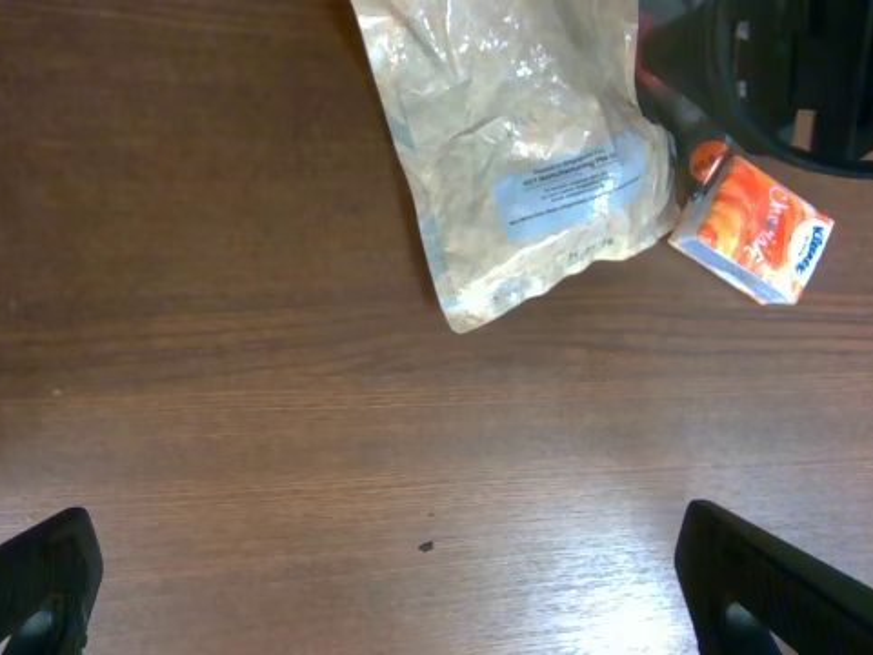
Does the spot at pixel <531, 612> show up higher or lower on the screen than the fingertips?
Lower.
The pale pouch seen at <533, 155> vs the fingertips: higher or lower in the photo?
Higher.
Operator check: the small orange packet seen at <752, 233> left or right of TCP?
Right.
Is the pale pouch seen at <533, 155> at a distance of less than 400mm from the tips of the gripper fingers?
Yes.
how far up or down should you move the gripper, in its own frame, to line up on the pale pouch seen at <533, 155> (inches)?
Up: 0.9in.
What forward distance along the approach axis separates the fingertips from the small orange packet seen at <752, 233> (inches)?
Approx. 9.0in.
